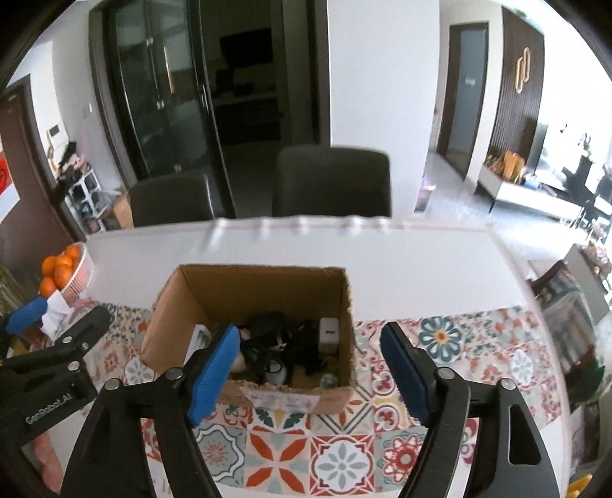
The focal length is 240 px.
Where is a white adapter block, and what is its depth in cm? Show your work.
Location: (328, 332)
Edge pixels: (328, 354), (329, 317)
Apparent span = √((329 − 328)² + (354 − 317)²) = 37 px
Real span ≈ 5.5 cm
Distance = focal length × real span / apparent span = 240 × 5.5 / 37 = 35.7 cm
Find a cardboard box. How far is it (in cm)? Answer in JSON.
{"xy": [245, 291], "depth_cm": 32.1}
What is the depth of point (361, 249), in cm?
51.9
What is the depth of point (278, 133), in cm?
288.1
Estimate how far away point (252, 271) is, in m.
0.293
